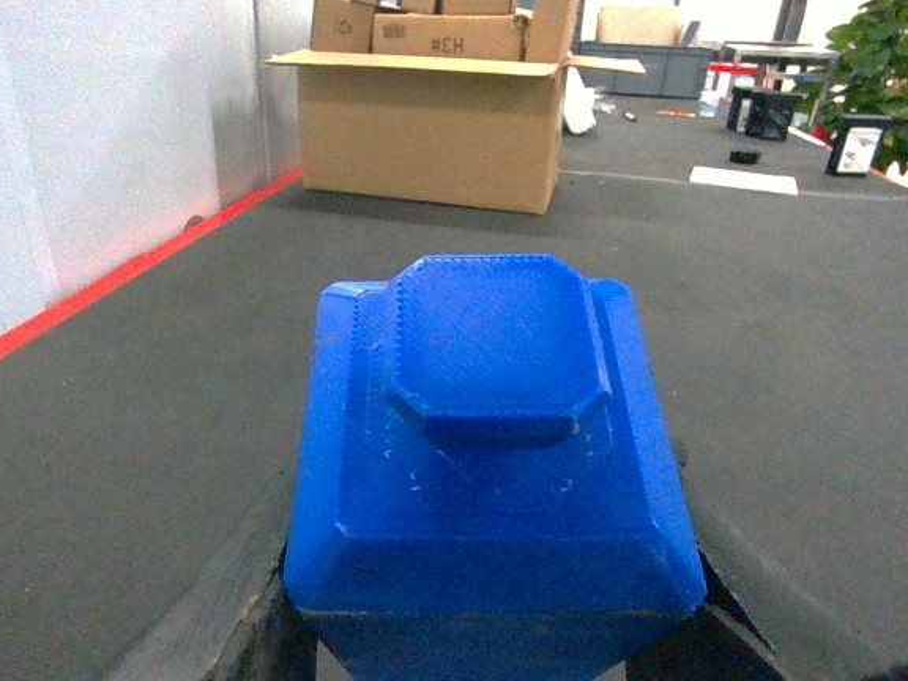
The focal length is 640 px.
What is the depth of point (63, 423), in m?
0.54
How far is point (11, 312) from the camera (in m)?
0.71
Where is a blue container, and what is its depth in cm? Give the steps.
Location: (492, 524)
Edges: (300, 468), (675, 468)
Size in pixels = 675 - 300 = 375 px
Real size ~ 4.0 cm
Depth = focal length * real size / size in pixels = 640 * 4.0 / 375 = 6.8 cm
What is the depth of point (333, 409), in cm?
7.2
